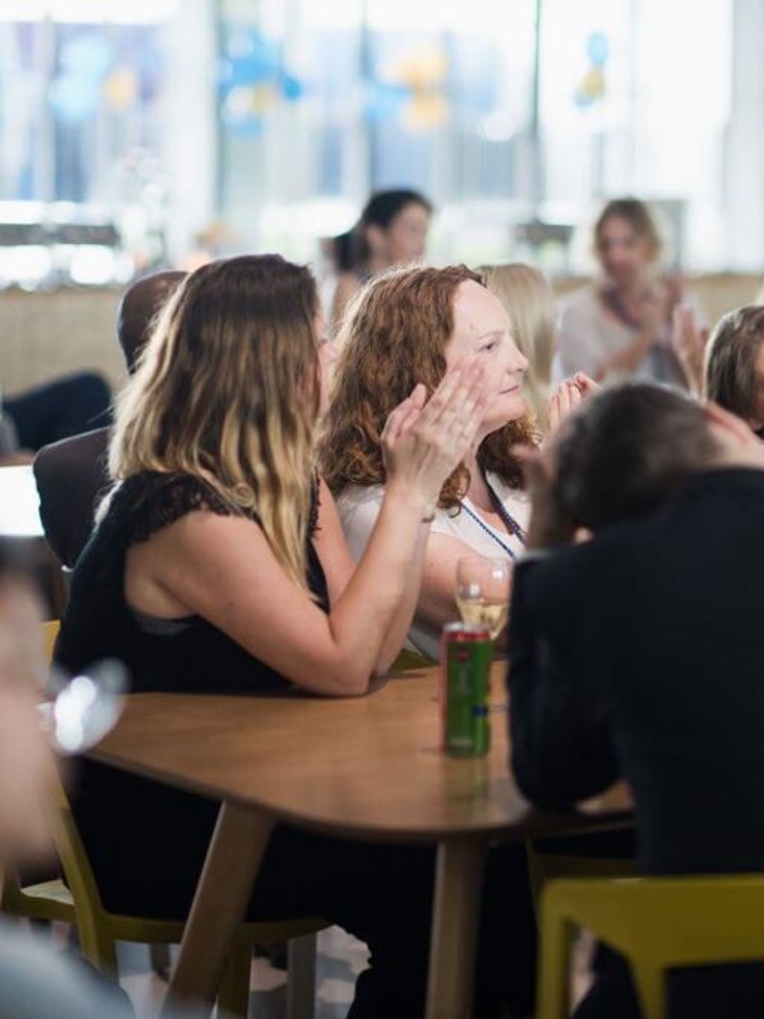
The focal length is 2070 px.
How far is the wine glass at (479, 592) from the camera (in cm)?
287.3
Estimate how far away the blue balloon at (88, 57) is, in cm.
1277.3
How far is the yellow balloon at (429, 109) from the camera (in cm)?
1346.9
